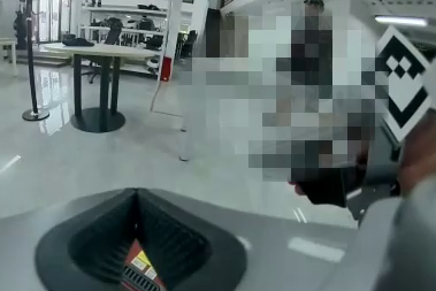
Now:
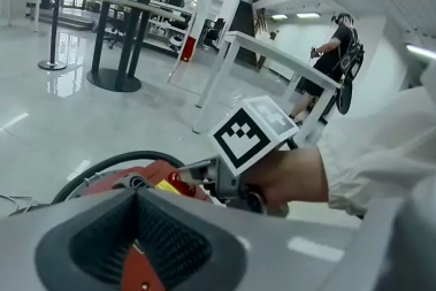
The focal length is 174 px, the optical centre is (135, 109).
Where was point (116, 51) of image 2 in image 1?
[96, 85]
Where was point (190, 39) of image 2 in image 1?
[166, 59]
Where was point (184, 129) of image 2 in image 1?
[172, 159]
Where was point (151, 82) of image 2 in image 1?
[134, 113]
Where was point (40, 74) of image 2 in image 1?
[26, 126]
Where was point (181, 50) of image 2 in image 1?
[159, 71]
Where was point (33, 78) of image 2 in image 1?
[20, 133]
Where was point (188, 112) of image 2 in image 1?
[173, 139]
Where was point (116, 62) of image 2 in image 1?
[98, 100]
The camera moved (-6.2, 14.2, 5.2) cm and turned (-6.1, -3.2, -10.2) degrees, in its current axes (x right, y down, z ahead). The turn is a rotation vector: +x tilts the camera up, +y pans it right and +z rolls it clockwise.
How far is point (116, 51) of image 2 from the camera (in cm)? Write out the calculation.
Match in image 1: (96, 85)
Lens distortion: small
Corrected for the turn = (96, 85) rotated by (6.1, 3.2, 10.2) degrees = (112, 60)
Parallax in y = 60 - 51 = 9 px, too small to triangulate
Depth by eye ~ 267.2 cm
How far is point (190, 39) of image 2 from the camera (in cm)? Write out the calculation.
Match in image 1: (166, 59)
Lens distortion: too large to triangulate
Depth by eye ~ 316.7 cm
